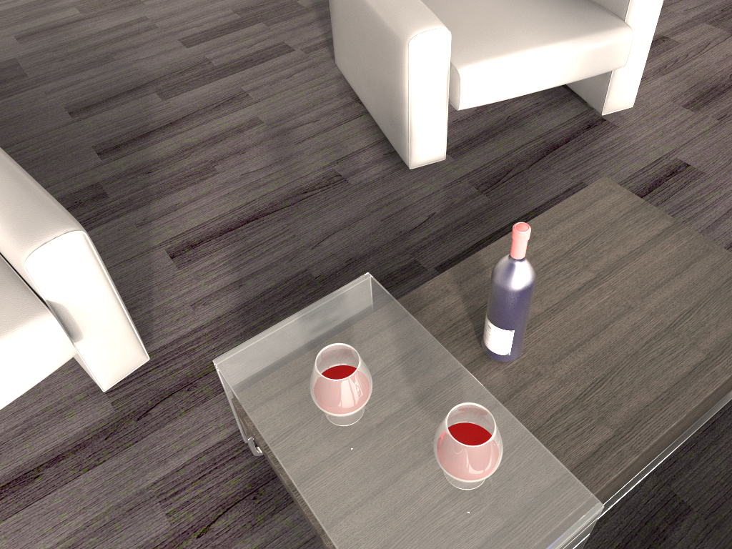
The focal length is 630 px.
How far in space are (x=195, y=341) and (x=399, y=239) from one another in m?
0.70

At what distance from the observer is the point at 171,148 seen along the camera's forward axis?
245cm

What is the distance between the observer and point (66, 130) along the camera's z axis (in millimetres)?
2576

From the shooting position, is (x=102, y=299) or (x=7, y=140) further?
(x=7, y=140)

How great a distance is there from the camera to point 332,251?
201cm

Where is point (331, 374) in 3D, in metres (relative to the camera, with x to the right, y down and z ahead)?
(-0.07, 0.24, 1.19)

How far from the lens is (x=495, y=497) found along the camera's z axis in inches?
42.5

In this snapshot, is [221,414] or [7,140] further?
[7,140]

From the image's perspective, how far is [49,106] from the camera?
272 cm

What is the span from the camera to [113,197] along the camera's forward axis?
88.9 inches

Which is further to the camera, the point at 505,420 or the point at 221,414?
the point at 221,414

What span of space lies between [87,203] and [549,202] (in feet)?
5.26

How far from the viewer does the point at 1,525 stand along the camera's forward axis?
145cm

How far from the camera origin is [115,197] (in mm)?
2257

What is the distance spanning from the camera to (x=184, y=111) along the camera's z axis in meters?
2.63

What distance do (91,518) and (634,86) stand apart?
7.27ft

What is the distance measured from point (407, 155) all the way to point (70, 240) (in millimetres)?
1188

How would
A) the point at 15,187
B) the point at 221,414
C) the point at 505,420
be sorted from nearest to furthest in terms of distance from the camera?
the point at 505,420 < the point at 15,187 < the point at 221,414

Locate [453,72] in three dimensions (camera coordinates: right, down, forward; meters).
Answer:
(0.28, -0.56, 2.00)

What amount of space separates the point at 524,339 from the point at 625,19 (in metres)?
1.31

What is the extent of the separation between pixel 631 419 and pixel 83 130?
2276 millimetres

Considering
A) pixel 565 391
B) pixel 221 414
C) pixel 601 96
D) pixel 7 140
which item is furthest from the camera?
pixel 7 140

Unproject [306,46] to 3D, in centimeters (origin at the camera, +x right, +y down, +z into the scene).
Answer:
(-28, -95, 297)
